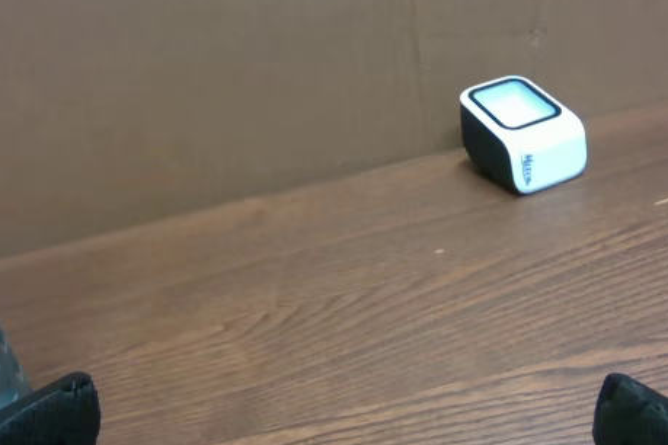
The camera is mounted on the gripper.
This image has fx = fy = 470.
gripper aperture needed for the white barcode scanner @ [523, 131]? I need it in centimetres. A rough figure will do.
About 12 cm
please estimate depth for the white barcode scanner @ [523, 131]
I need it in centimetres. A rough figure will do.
About 47 cm
